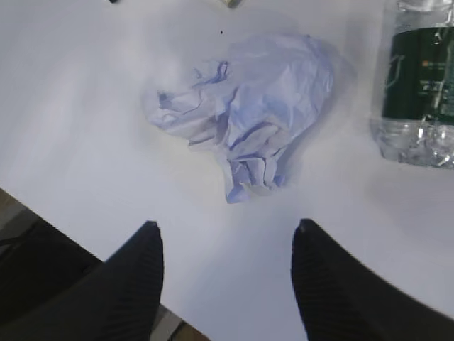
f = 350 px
Input: Would a rightward sideways sweep of the gripper, in the camera's view, be the direction that could clip the bottle at pixel [416, 123]?
Output: Yes.
Input: Which gripper side, left or right, should face away from the bottle at pixel [416, 123] for a sideways push, as the camera sees it?
Output: Left.
